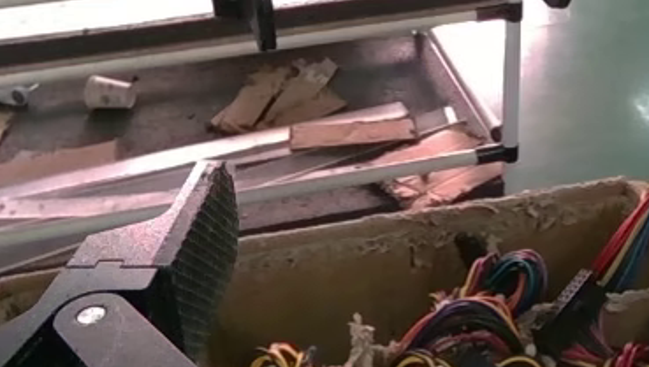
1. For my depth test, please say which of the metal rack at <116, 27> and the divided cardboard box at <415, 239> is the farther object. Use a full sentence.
Of the metal rack at <116, 27> and the divided cardboard box at <415, 239>, the one with the larger depth is the metal rack.
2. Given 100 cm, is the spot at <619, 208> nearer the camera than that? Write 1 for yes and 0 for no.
1
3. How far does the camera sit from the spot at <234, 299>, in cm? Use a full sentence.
Measured from the camera, the spot at <234, 299> is 47.6 cm away.
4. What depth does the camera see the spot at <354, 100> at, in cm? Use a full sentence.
Seen from the camera, the spot at <354, 100> lies at a depth of 170.2 cm.
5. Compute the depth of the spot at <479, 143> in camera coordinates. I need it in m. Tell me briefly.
The depth of the spot at <479, 143> is 1.504 m.
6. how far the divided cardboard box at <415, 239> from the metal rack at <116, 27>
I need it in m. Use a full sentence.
The Euclidean distance from the divided cardboard box at <415, 239> to the metal rack at <116, 27> measures 0.783 m.
